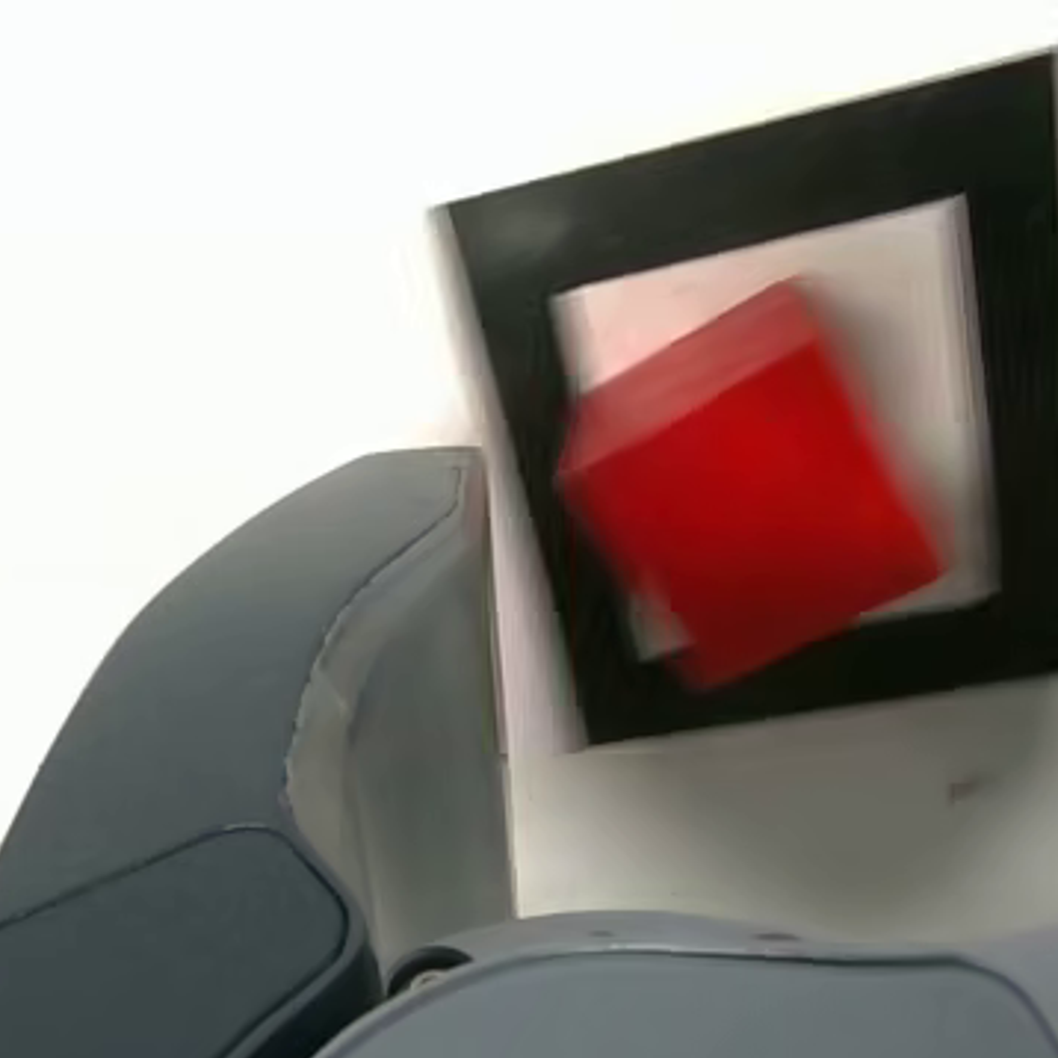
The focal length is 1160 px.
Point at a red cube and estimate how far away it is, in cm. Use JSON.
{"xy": [728, 477], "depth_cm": 16.7}
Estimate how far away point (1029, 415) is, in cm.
19.1
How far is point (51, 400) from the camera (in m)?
0.212
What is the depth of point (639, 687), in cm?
22.1
